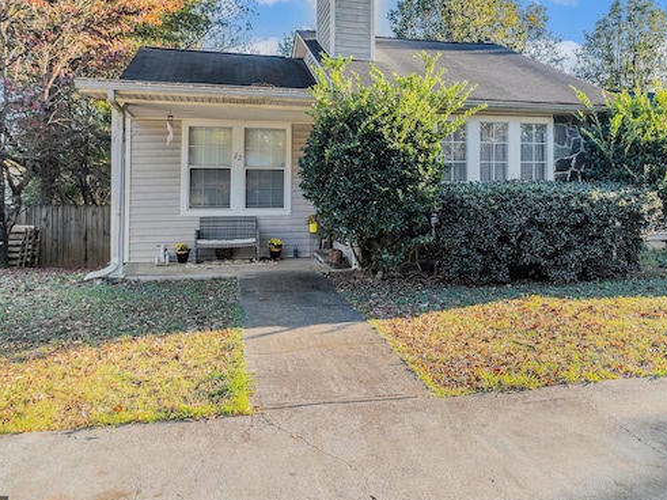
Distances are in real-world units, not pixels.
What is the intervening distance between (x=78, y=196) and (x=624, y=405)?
1603 centimetres

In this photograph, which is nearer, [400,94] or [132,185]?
[400,94]

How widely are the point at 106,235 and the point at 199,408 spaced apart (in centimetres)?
1029

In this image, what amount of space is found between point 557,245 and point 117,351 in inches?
228

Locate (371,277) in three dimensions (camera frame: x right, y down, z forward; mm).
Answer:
(583, 416, 7377)

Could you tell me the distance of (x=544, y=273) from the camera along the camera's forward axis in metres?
7.23

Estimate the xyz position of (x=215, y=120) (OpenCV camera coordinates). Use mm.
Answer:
(-2188, -2420, 9124)

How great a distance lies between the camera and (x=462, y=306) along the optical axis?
19.1 ft

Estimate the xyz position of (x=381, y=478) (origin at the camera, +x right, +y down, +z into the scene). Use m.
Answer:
(0.25, 1.16, 2.51)

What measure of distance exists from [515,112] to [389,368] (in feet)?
21.5

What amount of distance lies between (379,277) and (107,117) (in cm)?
995

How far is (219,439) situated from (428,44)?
11845mm

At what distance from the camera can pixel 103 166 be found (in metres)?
14.2

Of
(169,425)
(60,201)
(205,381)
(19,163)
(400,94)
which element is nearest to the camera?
(169,425)

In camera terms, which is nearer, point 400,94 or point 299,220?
point 400,94

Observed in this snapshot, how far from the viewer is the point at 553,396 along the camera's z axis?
11.3 ft

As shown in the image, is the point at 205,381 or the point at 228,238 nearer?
the point at 205,381

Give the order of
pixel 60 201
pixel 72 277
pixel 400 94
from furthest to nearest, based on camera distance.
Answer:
pixel 60 201
pixel 72 277
pixel 400 94

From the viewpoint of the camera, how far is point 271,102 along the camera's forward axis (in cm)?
791

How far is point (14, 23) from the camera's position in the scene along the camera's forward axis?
34.5 feet

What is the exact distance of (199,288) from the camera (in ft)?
23.1

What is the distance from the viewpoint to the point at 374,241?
718 cm

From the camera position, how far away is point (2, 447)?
2843 mm
